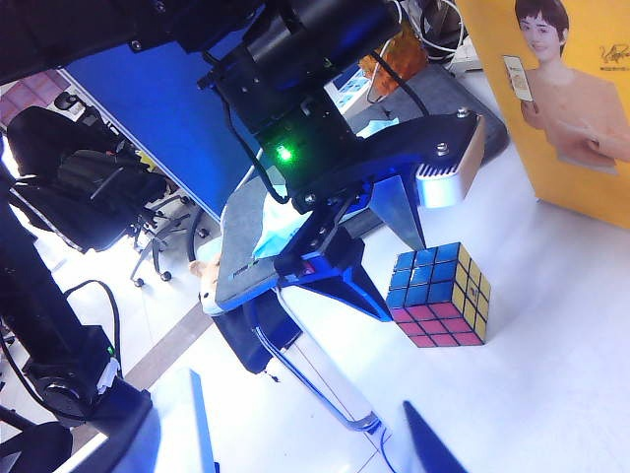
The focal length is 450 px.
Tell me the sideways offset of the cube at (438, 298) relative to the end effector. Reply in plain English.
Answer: To be in line with the cube at (438, 298), the fingertips should slide 9 cm to the right.
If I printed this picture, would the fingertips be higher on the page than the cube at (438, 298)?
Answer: No.
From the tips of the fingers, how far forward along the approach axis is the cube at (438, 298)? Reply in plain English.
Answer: The along-axis distance from the fingertips to the cube at (438, 298) works out to 19 cm.
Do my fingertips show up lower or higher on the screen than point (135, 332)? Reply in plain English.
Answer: The fingertips are lower in the photo.
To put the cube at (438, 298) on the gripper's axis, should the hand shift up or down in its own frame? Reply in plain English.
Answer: In the end effector's frame, the vertical direction toward the cube at (438, 298) is down.
